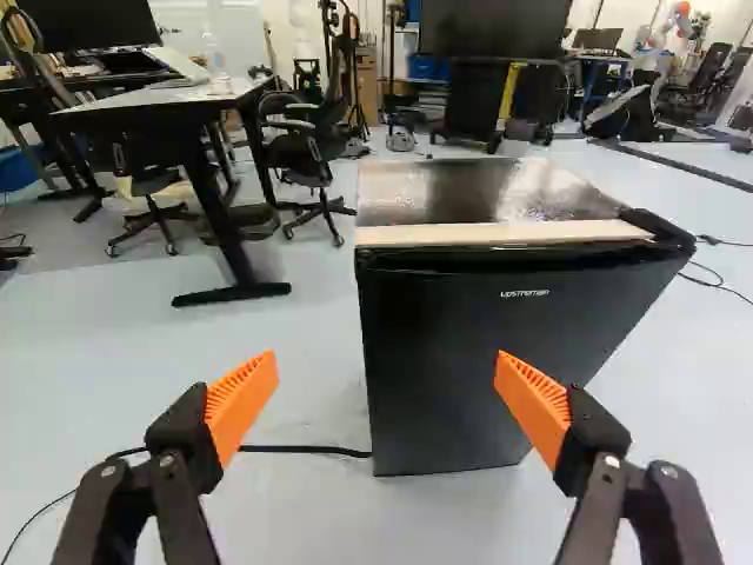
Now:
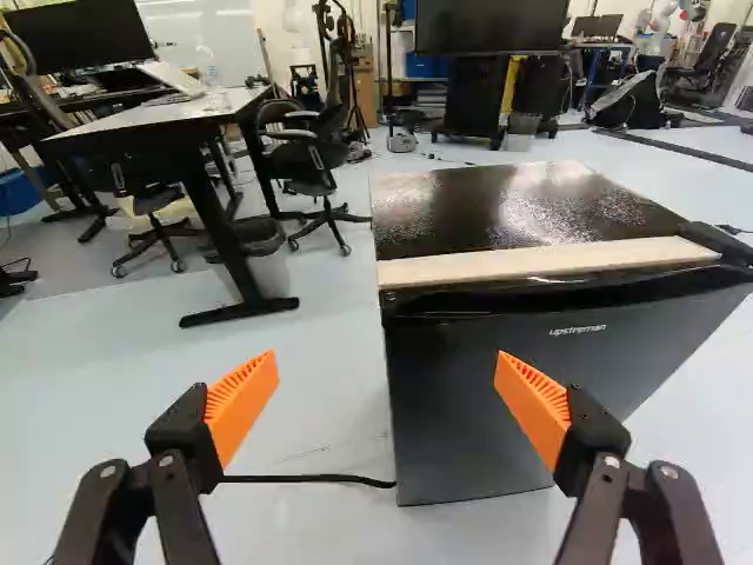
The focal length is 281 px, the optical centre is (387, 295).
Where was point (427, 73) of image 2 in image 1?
[429, 75]
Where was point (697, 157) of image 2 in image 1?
[683, 170]
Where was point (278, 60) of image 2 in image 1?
[282, 53]
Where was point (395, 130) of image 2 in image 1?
[395, 128]
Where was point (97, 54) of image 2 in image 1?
[101, 36]
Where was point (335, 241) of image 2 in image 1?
[329, 232]
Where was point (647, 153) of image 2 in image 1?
[637, 165]
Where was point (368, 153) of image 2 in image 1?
[367, 150]
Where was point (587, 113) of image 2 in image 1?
[583, 123]
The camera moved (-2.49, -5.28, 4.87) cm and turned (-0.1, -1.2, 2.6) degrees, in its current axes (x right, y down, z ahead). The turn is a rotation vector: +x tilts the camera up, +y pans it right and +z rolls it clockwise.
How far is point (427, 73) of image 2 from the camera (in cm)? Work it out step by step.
In image 1: (429, 75)
Lens distortion: small
With the camera's turn undone = (429, 75) rotated by (0.1, 1.2, -2.6) degrees = (425, 72)
Shift in x = 425 - 427 = -2 px, too small to triangulate
Estimated depth ≈ 337.5 cm
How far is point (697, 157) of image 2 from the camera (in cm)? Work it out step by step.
In image 1: (683, 170)
Lens distortion: too large to triangulate
Estimated depth ≈ 298.4 cm
